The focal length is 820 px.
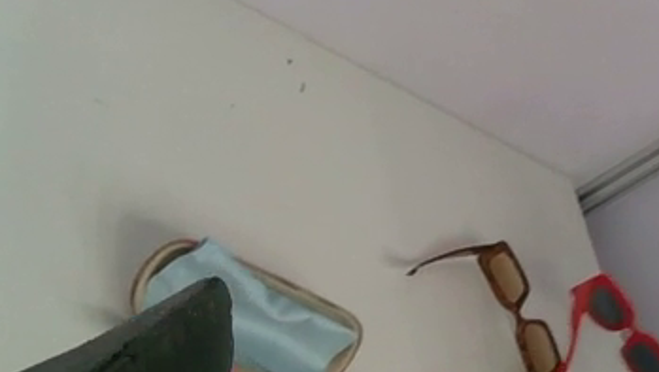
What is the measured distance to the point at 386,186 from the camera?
0.765 metres

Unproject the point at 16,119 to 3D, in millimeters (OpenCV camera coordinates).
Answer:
(-187, -40, 540)

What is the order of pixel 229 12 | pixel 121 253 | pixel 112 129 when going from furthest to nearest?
pixel 229 12, pixel 112 129, pixel 121 253

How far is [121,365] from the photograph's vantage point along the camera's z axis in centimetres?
10.9

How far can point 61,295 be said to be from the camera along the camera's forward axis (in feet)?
1.632

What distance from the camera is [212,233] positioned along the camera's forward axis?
23.52 inches

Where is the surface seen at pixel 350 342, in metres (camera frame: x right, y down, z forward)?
(0.016, 0.108, 0.568)

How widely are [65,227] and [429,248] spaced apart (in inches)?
13.67

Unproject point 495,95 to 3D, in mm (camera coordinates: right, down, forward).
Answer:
(188, -102, 901)

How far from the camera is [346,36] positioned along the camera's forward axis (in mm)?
808

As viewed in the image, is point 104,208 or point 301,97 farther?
point 301,97

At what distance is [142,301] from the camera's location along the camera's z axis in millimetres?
510

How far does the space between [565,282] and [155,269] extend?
0.551m

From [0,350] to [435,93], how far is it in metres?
0.548

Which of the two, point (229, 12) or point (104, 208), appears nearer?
point (104, 208)

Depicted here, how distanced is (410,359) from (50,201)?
300mm

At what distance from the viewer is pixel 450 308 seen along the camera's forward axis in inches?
28.91

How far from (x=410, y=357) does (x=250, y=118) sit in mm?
235

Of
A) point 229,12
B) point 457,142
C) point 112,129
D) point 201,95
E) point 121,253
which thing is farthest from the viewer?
point 457,142

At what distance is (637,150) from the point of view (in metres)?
1.021

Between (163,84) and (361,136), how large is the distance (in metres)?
0.210

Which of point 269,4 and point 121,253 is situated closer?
point 121,253

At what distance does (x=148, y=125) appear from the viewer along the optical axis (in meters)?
0.609
